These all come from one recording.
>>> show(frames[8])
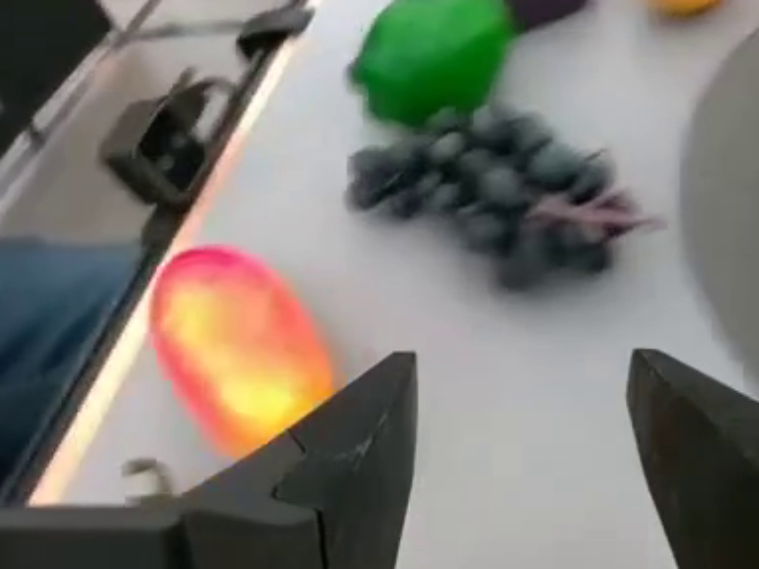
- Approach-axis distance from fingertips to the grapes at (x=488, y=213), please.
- 15.9 centimeters
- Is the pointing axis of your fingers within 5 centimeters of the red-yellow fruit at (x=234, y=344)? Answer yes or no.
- no
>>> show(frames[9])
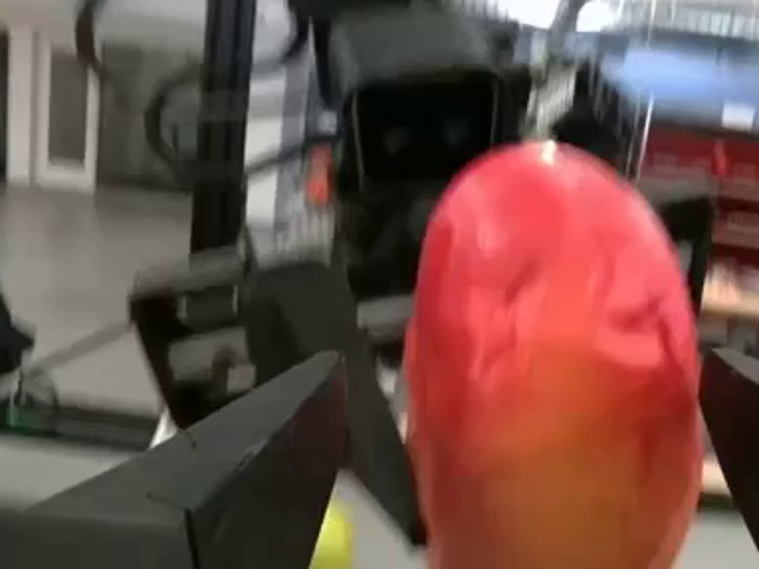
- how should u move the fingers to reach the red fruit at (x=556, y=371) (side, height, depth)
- 0.4 centimeters to the right, 0.8 centimeters up and 1.3 centimeters back
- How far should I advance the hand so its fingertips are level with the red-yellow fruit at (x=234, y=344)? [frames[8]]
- 11.3 centimeters
